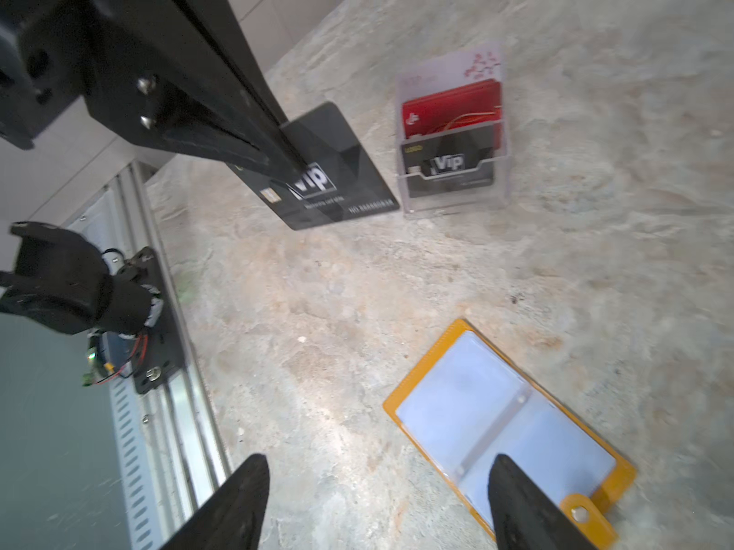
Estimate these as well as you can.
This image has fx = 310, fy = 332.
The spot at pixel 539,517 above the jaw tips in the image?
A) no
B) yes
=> A) no
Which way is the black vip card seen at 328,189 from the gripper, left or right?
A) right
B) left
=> B) left
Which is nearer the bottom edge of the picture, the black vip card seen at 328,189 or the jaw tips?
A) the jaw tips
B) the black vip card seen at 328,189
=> A) the jaw tips
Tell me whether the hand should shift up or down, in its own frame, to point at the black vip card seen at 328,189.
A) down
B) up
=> B) up
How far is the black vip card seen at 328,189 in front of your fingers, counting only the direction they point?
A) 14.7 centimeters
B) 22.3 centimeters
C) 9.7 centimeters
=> C) 9.7 centimeters
